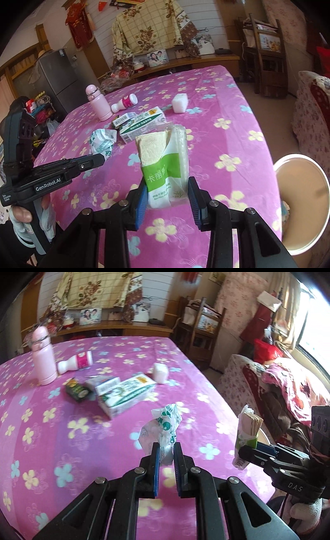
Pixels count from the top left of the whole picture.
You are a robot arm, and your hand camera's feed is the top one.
**Who's farther from the camera here, the tissue pack at (x=164, y=164) or point (x=83, y=135)?**
point (x=83, y=135)

**Could you work out the distance between the tissue pack at (x=164, y=164) and point (x=222, y=119)?**
22.5cm

**Camera distance of point (x=172, y=229)?**
15.0cm

**Which is nearer to us in this shot, point (x=217, y=149) or point (x=69, y=188)?**
point (x=217, y=149)

**Camera-to-point (x=202, y=240) range?**
12.7cm

